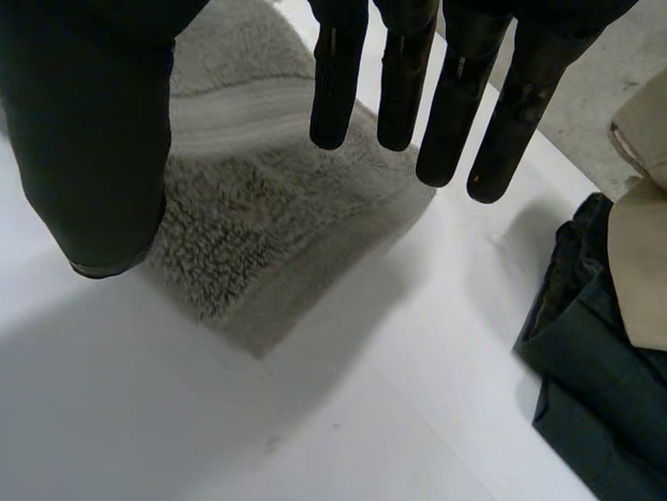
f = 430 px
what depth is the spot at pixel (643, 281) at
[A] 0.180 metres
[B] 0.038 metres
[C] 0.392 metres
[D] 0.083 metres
[A] 0.180 metres
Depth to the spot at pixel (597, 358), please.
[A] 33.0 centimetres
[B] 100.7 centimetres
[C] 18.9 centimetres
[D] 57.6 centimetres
[C] 18.9 centimetres
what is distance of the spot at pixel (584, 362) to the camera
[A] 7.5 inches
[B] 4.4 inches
[A] 7.5 inches
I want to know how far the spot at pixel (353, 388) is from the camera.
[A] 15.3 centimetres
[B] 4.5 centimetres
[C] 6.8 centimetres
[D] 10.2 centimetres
[A] 15.3 centimetres
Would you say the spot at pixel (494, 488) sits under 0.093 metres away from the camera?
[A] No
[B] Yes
[A] No
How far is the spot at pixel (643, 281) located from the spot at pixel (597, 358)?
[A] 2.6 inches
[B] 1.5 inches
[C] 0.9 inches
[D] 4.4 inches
[B] 1.5 inches
